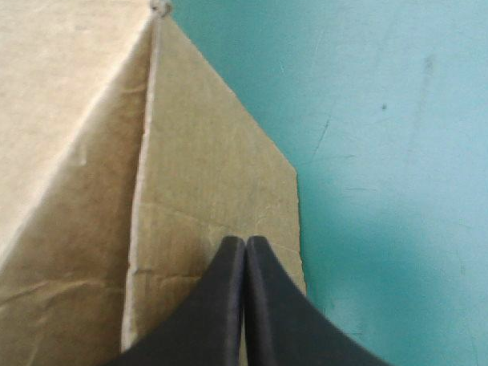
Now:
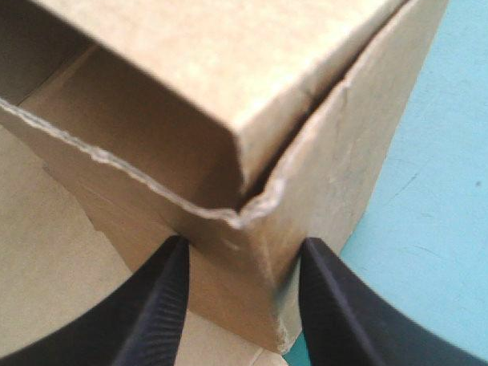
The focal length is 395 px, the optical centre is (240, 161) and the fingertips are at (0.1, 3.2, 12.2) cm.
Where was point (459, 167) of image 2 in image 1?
[363, 97]
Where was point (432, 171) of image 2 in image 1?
[340, 112]
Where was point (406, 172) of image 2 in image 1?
[319, 124]
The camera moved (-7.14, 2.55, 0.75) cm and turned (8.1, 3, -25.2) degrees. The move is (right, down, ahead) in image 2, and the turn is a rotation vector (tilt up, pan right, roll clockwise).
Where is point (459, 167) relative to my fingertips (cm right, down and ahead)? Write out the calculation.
In image 1: (363, 97)
Lens distortion: small
Without the rotation = (363, 97) rotated by (-8.1, -3, 25.2) degrees = (344, 205)
Shift in x = 344 - 459 = -115 px
Pixels from centre = 344 - 240 = 104 px
Depth = (focal length · move right - pixels from centre · move ahead) / shift = (395 · (-7.14) - 104 · 0.75) / (-115) = (-2820.3 - 78) / (-115) = -2898.3 / (-115) = 25.2 cm
Right of the camera ≈ 13.8 cm
Down from the camera ≈ 0.4 cm
From the fingertips = (right, down, depth) - fingertips = (13.8, 0.4, 25.2) - (0.1, 3.2, 12.2) = (13.7, -2.8, 13.0) cm
Would closing now pinch that exact spot? no
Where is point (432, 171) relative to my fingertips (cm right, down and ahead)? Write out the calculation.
In image 1: (340, 112)
Lens distortion: small
Without the rotation = (340, 112) rotated by (-8.1, -3, 25.2) degrees = (318, 209)
Shift in x = 318 - 432 = -114 px
Pixels from centre = 318 - 240 = 78 px
Depth = (focal length · move right - pixels from centre · move ahead) / shift = (395 · (-7.14) - 78 · 0.75) / (-114) = (-2820.3 - 58.5) / (-114) = -2878.8 / (-114) = 25.3 cm
Right of the camera = (x - centre x) · depth / focal length = (432 - 240) · 25.3 / 395 = 12.3 cm
Down from the camera = (y - centre y) · depth / focal length = (171 - 161) · 25.3 / 395 = 0.6 cm
From the fingertips = (right, down, depth) - fingertips = (12.3, 0.6, 25.3) - (0.1, 3.2, 12.2) = (12.2, -2.6, 13.1) cm
Would closing now pinch that exact spot? no
